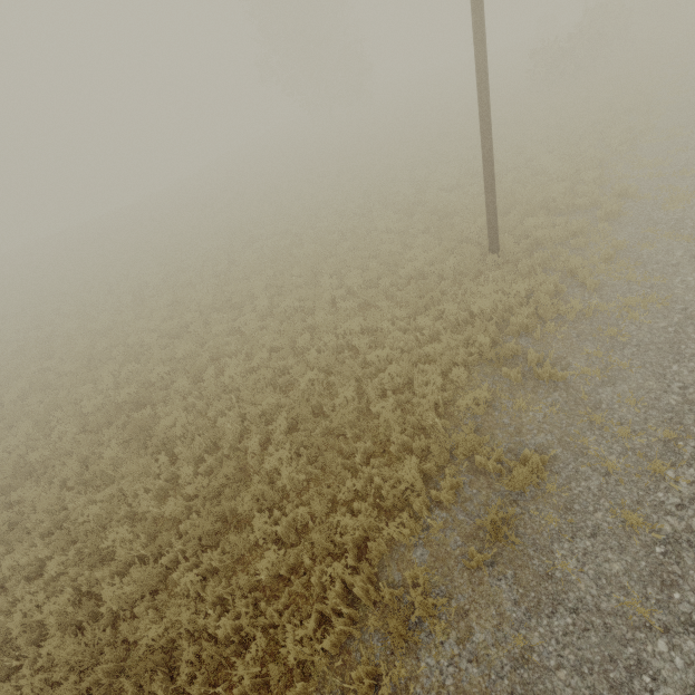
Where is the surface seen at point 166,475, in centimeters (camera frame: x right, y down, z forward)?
(-403, 286, 796)

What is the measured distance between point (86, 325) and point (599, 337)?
19.1 meters

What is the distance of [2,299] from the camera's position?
24.9m

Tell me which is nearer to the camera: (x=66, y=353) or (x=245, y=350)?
(x=245, y=350)

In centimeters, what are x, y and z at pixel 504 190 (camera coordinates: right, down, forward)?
(640, -640, 1451)

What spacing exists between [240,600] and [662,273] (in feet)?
35.3

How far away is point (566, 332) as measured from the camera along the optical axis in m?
7.68

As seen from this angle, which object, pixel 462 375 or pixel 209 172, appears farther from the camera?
pixel 209 172

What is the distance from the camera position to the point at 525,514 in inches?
209

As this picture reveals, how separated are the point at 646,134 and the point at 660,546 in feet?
52.5

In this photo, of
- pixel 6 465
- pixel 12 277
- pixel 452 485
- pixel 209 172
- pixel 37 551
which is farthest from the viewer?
pixel 209 172

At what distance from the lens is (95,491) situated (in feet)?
27.9

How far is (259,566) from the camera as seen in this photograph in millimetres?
5690

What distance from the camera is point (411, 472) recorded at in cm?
591

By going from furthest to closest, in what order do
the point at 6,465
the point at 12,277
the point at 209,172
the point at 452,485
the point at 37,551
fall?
the point at 209,172 → the point at 12,277 → the point at 6,465 → the point at 37,551 → the point at 452,485

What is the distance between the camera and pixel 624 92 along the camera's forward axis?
18787mm

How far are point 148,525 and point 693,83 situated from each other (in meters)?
27.3

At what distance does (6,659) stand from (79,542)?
1.94 metres

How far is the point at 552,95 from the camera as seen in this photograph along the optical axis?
22055 mm

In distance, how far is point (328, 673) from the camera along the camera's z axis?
15.5 ft

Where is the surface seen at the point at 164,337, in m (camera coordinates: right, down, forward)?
(-6.96, -0.38, 13.56)

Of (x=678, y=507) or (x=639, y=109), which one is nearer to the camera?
(x=678, y=507)
